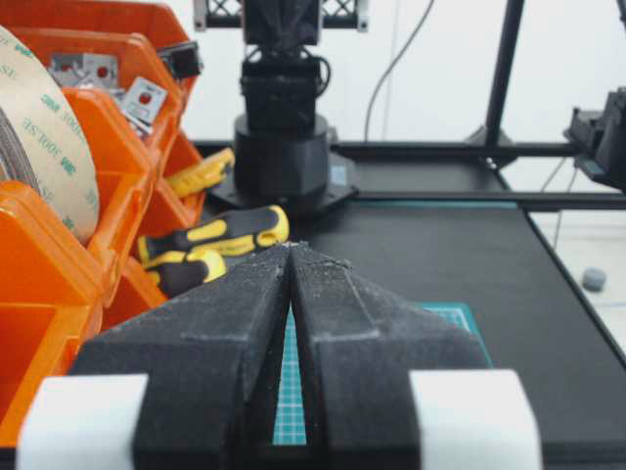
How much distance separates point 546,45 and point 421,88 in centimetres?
41.9

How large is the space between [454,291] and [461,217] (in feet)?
0.536

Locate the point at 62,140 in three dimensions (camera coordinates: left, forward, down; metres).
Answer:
(0.088, 0.227, -0.033)

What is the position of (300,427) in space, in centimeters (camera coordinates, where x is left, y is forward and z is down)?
(0.1, 48.9, 15.4)

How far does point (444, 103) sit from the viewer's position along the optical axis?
2.075m

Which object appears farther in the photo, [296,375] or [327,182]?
[327,182]

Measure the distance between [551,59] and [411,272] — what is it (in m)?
1.624

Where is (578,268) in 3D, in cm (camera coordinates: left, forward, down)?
(-90.9, 203.8, 12.4)

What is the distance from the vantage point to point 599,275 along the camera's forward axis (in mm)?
1915

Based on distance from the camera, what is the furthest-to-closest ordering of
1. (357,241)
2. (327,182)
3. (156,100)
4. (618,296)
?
(618,296)
(327,182)
(357,241)
(156,100)

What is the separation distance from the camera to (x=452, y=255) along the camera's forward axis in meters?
0.715

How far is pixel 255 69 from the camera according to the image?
0.716m

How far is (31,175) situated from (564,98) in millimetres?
2165

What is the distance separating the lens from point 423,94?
2.049 meters

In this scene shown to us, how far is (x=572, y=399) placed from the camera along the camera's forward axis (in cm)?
52.5

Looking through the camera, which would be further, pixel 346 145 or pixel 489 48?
pixel 489 48

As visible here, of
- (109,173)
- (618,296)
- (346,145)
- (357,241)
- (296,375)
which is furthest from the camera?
(618,296)

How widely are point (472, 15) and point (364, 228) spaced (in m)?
1.430

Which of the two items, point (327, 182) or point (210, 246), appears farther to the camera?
point (327, 182)

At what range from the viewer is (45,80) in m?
0.227

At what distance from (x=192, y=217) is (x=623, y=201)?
0.624 meters

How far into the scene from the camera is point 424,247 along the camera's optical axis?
2.392ft

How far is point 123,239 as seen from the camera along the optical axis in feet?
0.894
